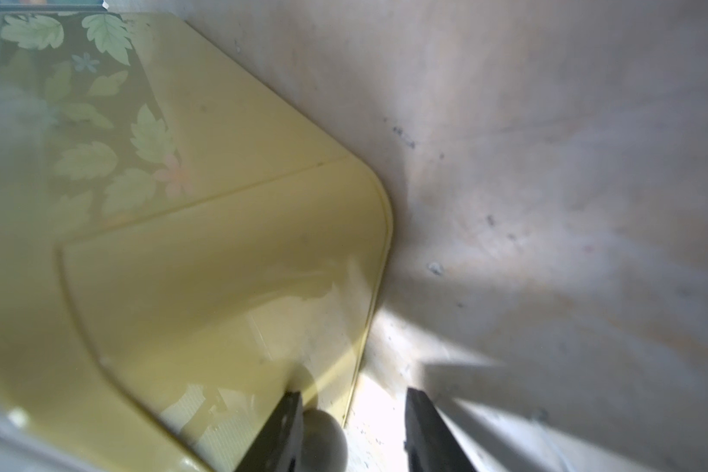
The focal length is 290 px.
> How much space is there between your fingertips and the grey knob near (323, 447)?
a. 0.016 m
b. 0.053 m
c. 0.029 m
a
